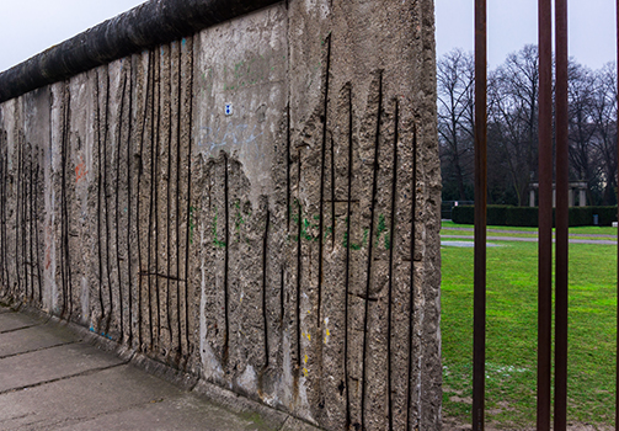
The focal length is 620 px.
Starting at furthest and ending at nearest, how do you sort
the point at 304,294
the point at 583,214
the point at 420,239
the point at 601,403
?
the point at 583,214 → the point at 601,403 → the point at 304,294 → the point at 420,239

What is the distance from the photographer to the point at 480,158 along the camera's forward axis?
223cm

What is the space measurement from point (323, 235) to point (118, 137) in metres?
2.15

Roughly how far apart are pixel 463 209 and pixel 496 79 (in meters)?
8.21

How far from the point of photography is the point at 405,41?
2.44 m

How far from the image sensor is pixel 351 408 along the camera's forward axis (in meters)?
2.70

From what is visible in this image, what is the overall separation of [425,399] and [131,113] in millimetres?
2782

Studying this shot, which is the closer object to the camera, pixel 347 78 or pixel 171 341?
pixel 347 78

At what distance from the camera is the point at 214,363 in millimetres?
3435

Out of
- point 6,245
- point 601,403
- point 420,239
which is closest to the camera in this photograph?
point 420,239

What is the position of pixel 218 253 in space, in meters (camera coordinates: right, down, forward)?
(-0.51, 0.21, 3.39)

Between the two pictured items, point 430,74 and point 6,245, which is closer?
point 430,74

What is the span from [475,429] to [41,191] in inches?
175

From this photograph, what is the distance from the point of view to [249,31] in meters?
3.23

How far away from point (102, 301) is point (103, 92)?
1543mm

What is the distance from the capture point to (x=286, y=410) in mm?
2998

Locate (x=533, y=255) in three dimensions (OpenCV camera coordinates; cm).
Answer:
(425, 76, 1216)

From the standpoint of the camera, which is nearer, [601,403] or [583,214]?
[601,403]

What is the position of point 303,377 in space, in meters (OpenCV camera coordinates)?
(-0.03, 0.75, 2.90)

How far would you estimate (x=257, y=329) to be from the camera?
3137 millimetres

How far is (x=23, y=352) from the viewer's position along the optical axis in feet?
14.3

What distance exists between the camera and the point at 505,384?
12.9 feet

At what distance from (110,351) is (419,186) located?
285cm
